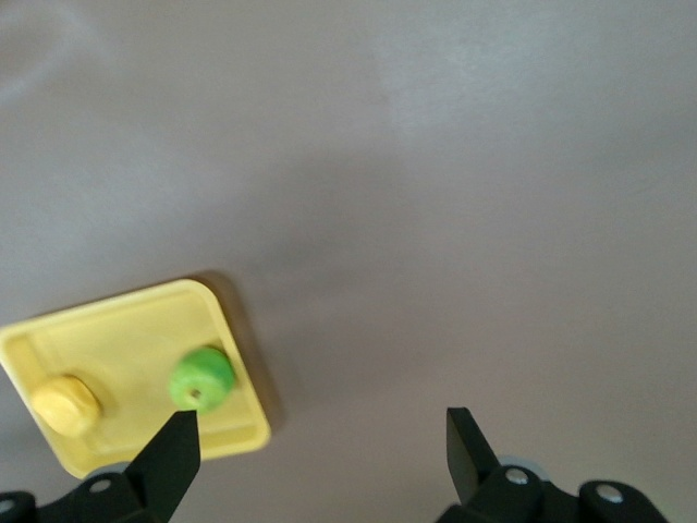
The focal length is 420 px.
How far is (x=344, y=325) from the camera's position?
0.553 meters

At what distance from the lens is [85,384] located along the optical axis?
61.2 centimetres

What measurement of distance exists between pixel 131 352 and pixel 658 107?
0.715 metres

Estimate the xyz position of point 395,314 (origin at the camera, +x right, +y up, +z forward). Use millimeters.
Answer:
(58, -66, 542)

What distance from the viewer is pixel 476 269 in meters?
0.515

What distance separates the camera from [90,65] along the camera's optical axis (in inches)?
18.77

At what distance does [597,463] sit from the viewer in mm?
590

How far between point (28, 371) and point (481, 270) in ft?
2.099

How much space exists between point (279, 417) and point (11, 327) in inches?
15.09

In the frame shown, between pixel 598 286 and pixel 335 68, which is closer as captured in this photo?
pixel 335 68

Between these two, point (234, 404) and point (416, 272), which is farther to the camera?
point (234, 404)

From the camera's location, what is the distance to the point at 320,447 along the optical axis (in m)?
0.619

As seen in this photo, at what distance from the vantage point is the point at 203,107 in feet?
1.579

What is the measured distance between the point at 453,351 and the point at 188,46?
482mm

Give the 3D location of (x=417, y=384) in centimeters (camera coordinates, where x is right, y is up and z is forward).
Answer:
(9.0, -16.4, 57.2)

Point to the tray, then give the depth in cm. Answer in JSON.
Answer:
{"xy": [131, 296], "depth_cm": 53.4}

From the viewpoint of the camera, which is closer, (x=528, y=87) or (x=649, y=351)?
(x=528, y=87)

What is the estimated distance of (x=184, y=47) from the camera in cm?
46.3
